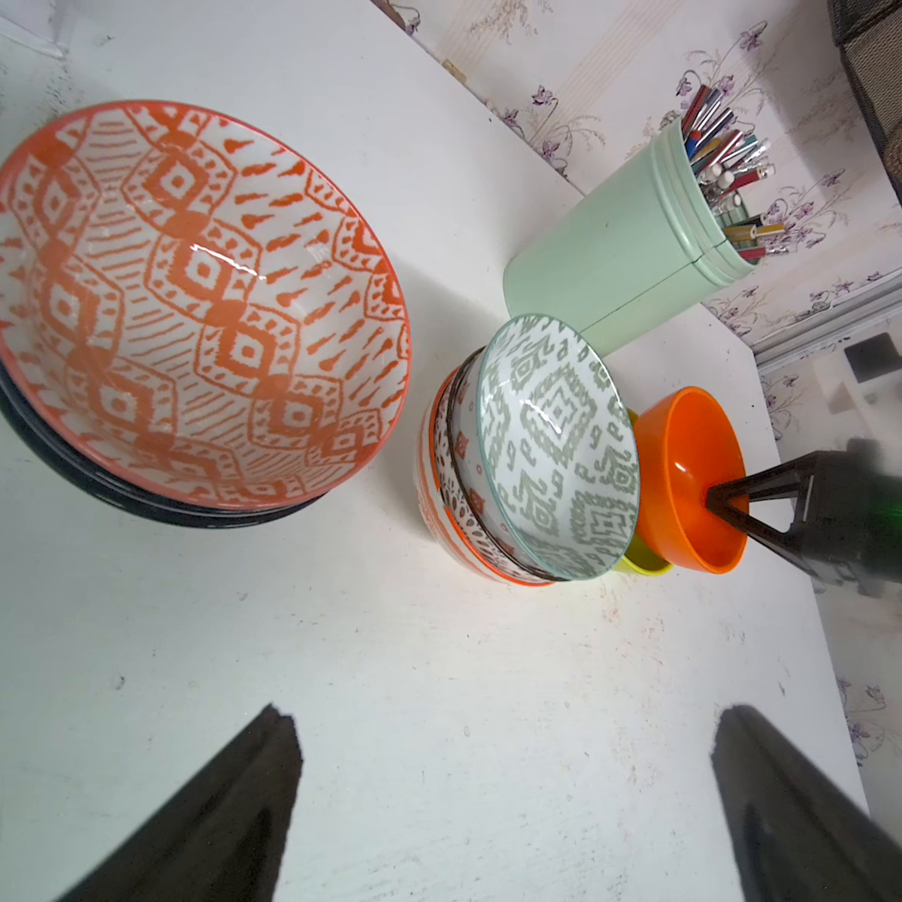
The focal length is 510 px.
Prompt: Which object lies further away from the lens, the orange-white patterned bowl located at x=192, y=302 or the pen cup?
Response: the pen cup

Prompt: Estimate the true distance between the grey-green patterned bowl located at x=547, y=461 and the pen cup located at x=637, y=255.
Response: 13.9 centimetres

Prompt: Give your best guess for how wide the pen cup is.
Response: 9.5 centimetres

